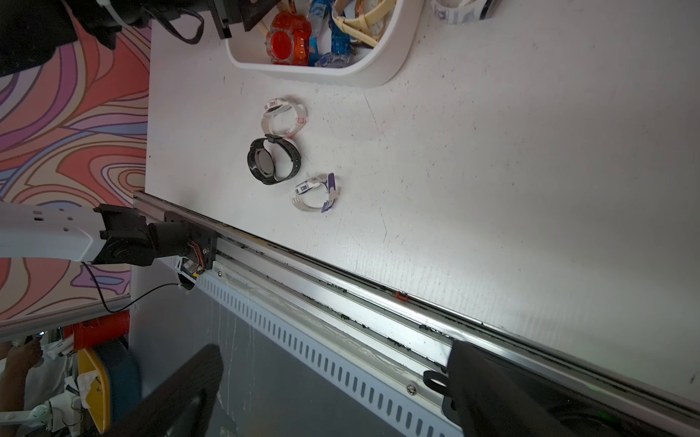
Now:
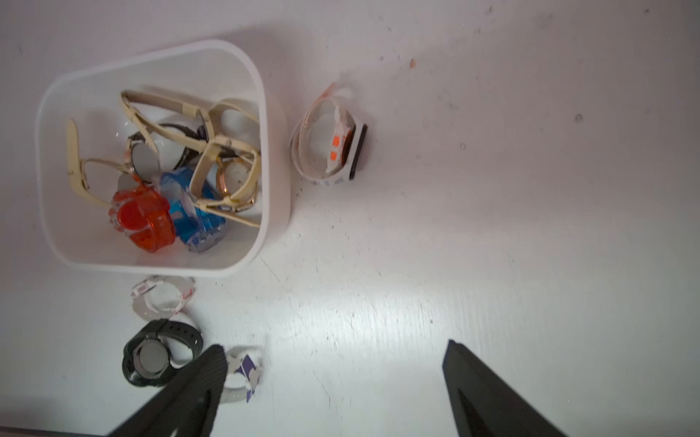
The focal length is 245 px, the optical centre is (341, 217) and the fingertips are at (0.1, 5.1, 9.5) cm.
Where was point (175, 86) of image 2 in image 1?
out of view
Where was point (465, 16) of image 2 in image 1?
out of view
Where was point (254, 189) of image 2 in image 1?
[384, 17]
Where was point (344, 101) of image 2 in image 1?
out of view
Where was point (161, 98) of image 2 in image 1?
out of view
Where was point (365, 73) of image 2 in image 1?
out of view
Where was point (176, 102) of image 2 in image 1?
out of view
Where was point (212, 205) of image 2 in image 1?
[348, 22]
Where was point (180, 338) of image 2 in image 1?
[288, 151]
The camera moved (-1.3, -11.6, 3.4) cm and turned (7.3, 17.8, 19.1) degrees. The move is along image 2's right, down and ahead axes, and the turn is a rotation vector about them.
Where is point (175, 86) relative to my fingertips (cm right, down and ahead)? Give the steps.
Same point in image 1: out of view, so can't triangulate
Estimated depth ≈ 23.0 cm
Right of the camera ≈ -15.5 cm
Down from the camera ≈ -11.5 cm
Offset = (right, down, depth) - fingertips = (-15.5, -11.5, 23.0) - (0.1, 5.1, 9.5) = (-15.6, -16.6, 13.5) cm
Is that point where the fingertips would close? no
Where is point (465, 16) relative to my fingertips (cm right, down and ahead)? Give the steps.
Same point in image 1: out of view, so can't triangulate
Estimated depth ≈ 19.6 cm
Right of the camera ≈ 10.0 cm
Down from the camera ≈ -15.1 cm
Offset = (right, down, depth) - fingertips = (10.0, -15.1, 19.6) - (0.1, 5.1, 9.5) = (9.9, -20.2, 10.1) cm
Is that point where the fingertips would close? no
